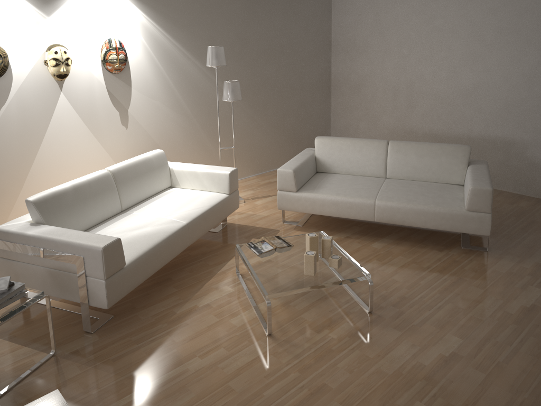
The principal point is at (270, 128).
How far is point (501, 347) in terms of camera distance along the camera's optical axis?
2.59 metres

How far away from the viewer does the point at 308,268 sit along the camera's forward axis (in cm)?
292

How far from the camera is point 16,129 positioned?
13.1 ft

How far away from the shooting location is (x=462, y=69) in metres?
5.33

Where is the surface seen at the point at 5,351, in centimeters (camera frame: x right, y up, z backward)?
(-152, -127, -264)

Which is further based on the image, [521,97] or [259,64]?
[259,64]

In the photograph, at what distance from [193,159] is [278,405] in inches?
132

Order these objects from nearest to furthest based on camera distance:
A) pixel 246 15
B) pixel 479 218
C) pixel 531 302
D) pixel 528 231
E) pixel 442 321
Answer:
pixel 442 321 < pixel 531 302 < pixel 479 218 < pixel 528 231 < pixel 246 15

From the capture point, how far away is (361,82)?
639cm

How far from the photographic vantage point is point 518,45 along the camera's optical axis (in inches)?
191

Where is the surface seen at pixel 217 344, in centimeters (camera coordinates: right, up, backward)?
(-30, -124, -266)

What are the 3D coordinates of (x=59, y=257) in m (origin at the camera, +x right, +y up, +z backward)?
(-1.26, -0.77, -2.76)

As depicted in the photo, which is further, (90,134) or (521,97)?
(521,97)

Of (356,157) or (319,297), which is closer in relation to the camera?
(319,297)

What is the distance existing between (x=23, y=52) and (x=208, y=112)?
79.8 inches

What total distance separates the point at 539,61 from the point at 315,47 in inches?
109

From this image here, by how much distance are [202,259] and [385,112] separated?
3.46 m

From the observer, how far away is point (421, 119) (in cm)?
580

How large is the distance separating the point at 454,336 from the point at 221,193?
2182 millimetres

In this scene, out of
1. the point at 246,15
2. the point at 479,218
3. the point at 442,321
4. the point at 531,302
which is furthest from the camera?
the point at 246,15

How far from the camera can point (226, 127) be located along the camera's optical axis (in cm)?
555

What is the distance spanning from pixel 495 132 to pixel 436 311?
2.87 m

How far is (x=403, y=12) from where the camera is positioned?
5770 millimetres
